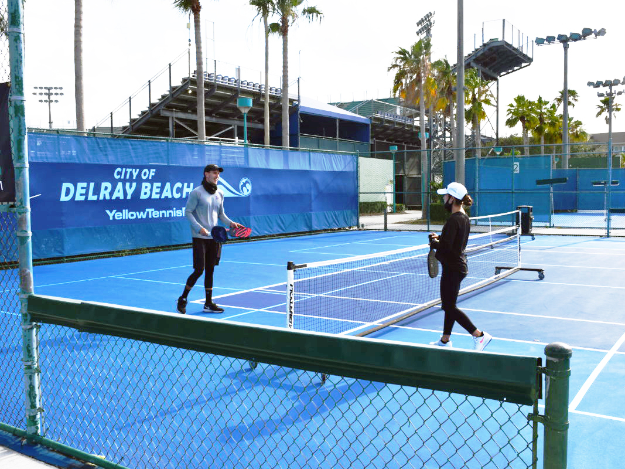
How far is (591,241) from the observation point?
20.3m

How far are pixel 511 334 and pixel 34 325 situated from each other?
18.8 ft

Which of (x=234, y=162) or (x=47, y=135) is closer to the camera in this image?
(x=47, y=135)

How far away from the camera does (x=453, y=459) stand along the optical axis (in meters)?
4.15

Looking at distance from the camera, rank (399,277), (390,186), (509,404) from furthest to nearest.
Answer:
(390,186) → (399,277) → (509,404)

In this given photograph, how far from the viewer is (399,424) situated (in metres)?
4.77

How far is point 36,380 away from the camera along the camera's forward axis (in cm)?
415

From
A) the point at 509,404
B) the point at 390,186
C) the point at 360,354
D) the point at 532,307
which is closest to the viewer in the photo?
the point at 360,354

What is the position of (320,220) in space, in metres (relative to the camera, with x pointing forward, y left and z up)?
(24.92, -0.33, 0.61)

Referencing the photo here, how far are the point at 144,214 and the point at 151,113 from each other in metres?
18.9

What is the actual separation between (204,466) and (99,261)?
12.9 meters

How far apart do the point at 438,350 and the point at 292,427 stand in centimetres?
274

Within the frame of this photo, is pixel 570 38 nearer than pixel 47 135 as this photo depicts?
No

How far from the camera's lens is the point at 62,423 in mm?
4805

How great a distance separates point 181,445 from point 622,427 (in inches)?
137

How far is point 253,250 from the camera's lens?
18.5m

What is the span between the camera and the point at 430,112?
44.5 m

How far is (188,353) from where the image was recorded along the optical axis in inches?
268

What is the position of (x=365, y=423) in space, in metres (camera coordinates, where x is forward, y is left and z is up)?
(4.77, -0.44, -1.55)

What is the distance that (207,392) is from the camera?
559 centimetres

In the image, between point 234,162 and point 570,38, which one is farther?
point 570,38

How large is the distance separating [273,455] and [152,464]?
835 millimetres

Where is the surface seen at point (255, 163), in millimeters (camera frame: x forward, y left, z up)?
(21684, 2108, 2643)
